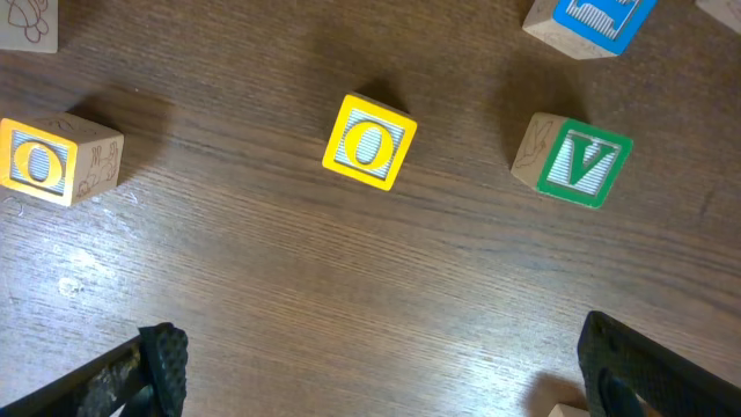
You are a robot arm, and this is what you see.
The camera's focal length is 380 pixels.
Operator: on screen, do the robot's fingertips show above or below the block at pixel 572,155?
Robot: The robot's fingertips appear below the block at pixel 572,155 in the image.
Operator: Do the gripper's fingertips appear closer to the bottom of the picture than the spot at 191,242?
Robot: Yes.
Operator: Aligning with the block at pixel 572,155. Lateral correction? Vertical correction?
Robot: Approximately 0.080 m right and 0.026 m up.
